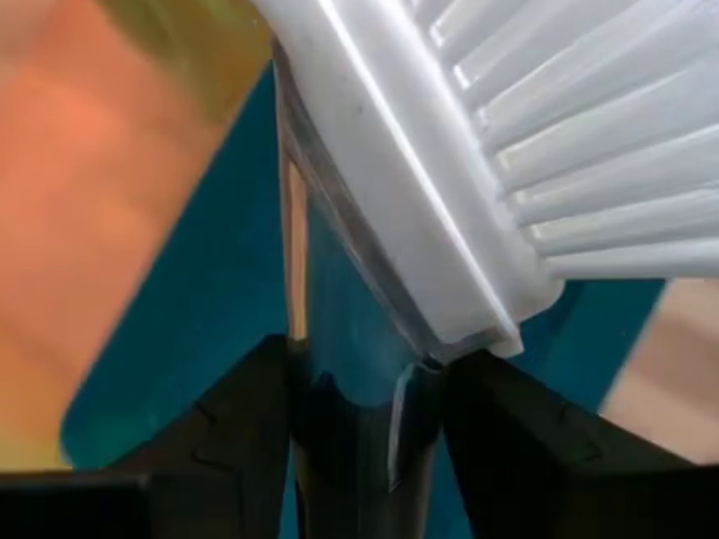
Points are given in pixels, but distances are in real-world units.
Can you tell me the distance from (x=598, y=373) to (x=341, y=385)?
0.592 ft

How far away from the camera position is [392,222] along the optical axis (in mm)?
73

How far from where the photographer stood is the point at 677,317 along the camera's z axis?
0.272 metres

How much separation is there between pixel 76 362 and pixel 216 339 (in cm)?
8.4

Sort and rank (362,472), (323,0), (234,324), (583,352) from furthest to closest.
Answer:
(234,324), (583,352), (362,472), (323,0)

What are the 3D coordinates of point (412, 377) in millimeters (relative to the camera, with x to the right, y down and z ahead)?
(8, 17, 85)

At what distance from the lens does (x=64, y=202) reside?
0.298 meters

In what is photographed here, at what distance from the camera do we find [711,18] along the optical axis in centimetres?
6.9

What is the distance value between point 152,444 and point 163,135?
27.2 centimetres

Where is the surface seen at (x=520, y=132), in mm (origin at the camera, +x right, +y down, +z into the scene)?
(22, -19, 74)

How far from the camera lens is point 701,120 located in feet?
0.235

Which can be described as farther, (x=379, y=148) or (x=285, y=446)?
(x=285, y=446)

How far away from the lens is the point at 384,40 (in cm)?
6.8

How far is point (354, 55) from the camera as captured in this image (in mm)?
67

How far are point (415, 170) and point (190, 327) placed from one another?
0.235 m

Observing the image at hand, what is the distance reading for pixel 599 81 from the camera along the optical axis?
2.82 inches

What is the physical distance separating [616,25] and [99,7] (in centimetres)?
33.6

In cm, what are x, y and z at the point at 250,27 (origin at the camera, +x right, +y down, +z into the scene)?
(-6.4, -14.2, 30.4)

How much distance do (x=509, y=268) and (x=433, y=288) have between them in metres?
0.011

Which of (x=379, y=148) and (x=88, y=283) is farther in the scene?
(x=88, y=283)

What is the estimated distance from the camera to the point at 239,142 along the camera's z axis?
0.268 m

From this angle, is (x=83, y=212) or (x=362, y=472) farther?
(x=83, y=212)

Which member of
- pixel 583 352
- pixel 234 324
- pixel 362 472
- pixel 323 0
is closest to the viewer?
pixel 323 0
